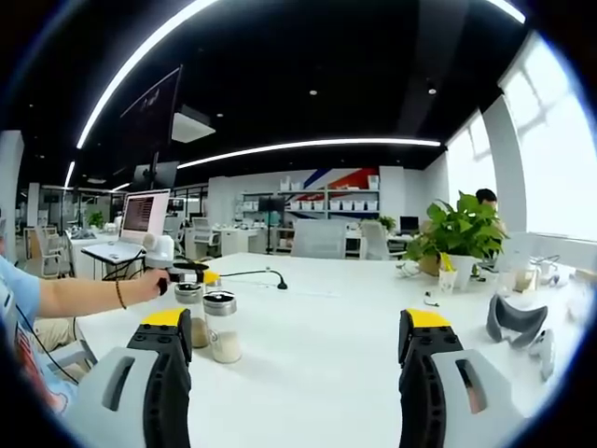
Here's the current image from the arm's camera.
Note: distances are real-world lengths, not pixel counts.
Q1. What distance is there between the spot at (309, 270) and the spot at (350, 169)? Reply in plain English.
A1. Straight-line distance, the spot at (309, 270) to the spot at (350, 169): 4.72 m.

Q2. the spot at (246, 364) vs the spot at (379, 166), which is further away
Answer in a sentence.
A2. Between the spot at (379, 166) and the spot at (246, 364), the one that lies farther from the camera is the spot at (379, 166).

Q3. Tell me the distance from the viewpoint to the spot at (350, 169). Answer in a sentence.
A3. The spot at (350, 169) lies at roughly 5.13 m from the camera.

